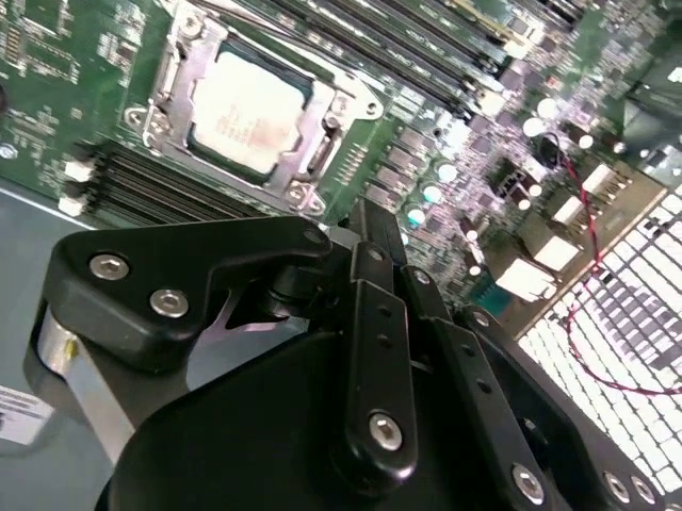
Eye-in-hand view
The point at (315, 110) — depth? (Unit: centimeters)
18.6
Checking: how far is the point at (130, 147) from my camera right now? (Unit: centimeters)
20.4
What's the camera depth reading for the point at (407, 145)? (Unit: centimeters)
19.6
